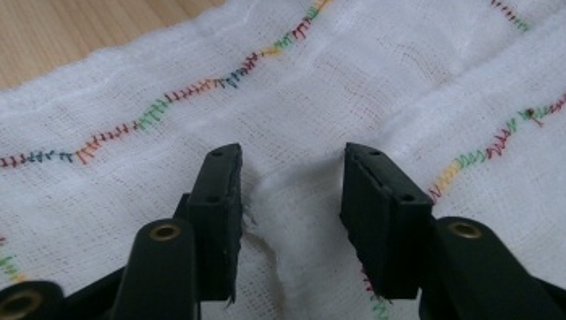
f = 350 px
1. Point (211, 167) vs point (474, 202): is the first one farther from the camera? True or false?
false
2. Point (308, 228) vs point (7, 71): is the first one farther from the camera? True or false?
false
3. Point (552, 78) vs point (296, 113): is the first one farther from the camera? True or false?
true
